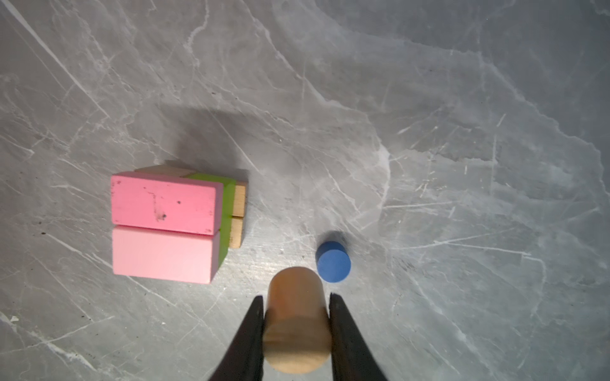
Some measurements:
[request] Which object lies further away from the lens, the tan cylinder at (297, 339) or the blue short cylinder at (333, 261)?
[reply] The blue short cylinder
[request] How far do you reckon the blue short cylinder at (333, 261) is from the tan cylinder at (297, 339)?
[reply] About 10.9 centimetres
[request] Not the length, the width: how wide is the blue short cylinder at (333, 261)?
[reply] About 3.0 centimetres
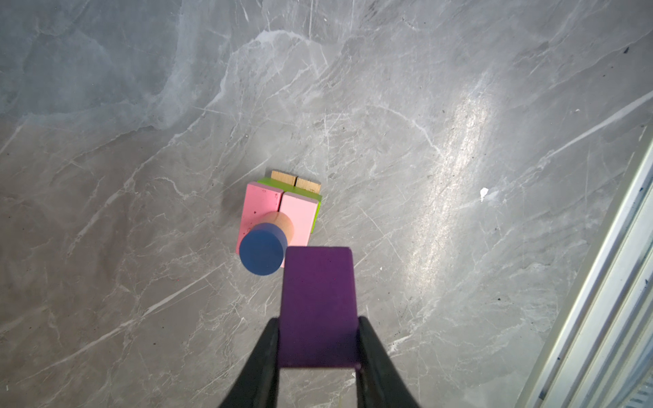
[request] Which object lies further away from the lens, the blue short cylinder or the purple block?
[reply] The blue short cylinder
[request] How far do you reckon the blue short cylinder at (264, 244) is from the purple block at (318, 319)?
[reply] About 7.4 centimetres
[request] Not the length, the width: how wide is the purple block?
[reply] About 2.9 centimetres
